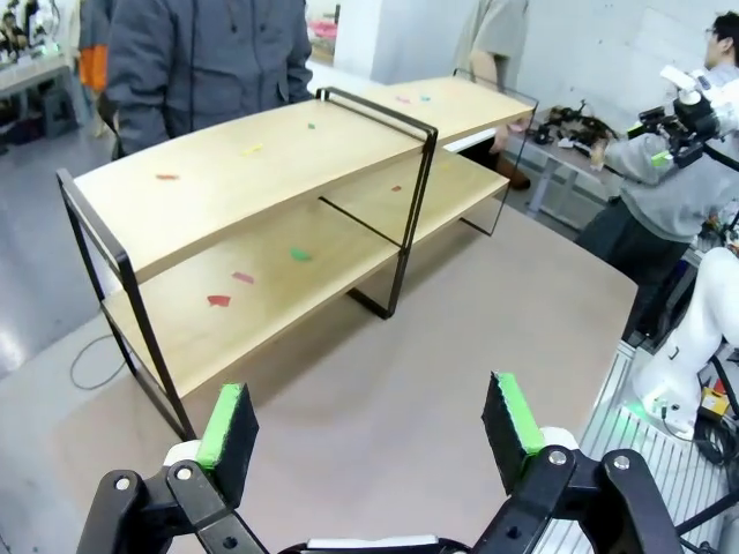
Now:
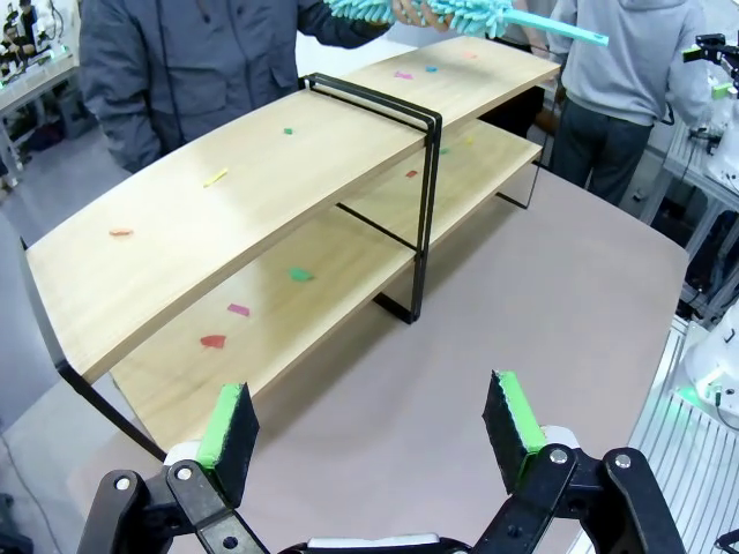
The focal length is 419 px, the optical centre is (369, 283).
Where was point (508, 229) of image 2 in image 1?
[474, 250]
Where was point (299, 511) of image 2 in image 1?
[279, 476]
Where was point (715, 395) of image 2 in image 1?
[661, 409]
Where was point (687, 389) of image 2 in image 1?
[634, 404]
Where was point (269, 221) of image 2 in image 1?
[302, 182]
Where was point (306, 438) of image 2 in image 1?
[287, 409]
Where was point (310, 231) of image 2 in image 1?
[306, 223]
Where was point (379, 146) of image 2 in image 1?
[385, 146]
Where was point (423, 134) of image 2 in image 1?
[421, 143]
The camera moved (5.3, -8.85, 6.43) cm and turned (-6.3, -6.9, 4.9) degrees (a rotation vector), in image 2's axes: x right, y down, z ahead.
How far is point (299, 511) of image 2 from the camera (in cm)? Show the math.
Same point in image 1: (279, 476)
Lens distortion: too large to triangulate
Depth: about 48.1 cm
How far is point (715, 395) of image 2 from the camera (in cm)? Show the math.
Same point in image 1: (661, 409)
Lens distortion: too large to triangulate
Depth: about 65.7 cm
